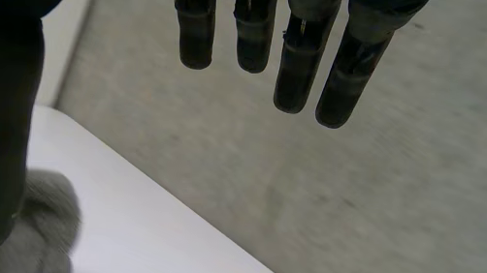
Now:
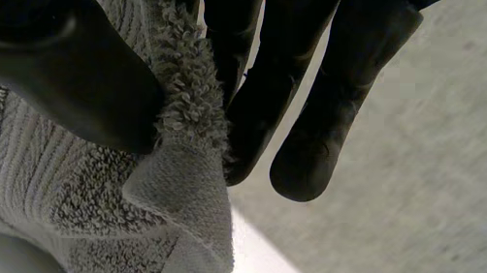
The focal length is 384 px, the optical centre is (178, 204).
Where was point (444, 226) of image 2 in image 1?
out of view
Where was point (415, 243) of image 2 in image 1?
out of view
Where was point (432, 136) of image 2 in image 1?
out of view
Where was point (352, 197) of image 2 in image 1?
out of view
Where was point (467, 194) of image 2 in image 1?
out of view
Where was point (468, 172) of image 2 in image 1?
out of view
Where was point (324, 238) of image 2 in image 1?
out of view
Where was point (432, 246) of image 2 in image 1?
out of view
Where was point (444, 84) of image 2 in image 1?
out of view
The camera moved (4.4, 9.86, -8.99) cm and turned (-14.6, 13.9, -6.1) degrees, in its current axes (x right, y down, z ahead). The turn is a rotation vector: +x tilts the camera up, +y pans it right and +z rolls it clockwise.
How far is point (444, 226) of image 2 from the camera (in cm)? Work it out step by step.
Match in image 1: out of view, so can't triangulate
Depth by eye: about 63.1 cm
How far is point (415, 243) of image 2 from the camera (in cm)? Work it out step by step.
Match in image 1: out of view, so can't triangulate
Depth by eye: about 65.3 cm
